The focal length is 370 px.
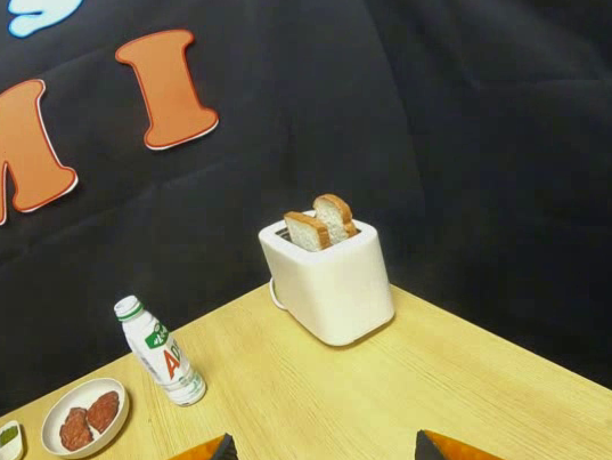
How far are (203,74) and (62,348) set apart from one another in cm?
78.0

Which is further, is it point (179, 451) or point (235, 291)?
point (235, 291)

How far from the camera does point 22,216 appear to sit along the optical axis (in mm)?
607

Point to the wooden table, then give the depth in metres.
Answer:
(384, 410), 0.364 metres

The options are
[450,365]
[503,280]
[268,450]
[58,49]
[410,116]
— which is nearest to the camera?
[268,450]

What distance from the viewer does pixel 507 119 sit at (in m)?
0.665

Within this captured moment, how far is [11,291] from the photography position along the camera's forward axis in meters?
0.612

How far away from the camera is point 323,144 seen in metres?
0.887

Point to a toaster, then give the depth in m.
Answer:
[327, 276], 0.464 m

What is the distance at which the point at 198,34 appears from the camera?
0.710 m

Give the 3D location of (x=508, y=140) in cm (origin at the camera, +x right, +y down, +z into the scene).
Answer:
(42.7, -23.1, 68.2)

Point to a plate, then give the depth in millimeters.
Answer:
[84, 418], 468 millimeters

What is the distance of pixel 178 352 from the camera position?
18.61 inches

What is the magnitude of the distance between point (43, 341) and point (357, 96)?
103.3 centimetres

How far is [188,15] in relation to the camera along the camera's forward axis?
68.4cm

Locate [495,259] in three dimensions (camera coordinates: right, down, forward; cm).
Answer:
(46.1, 7.0, 80.9)

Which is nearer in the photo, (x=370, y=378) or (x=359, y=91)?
(x=370, y=378)

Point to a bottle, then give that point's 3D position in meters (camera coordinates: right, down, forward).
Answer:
[160,352], at (-0.201, 0.181, 0.444)

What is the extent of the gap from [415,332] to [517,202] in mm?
452

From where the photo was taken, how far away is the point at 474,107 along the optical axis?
0.720m

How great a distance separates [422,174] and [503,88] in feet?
1.179
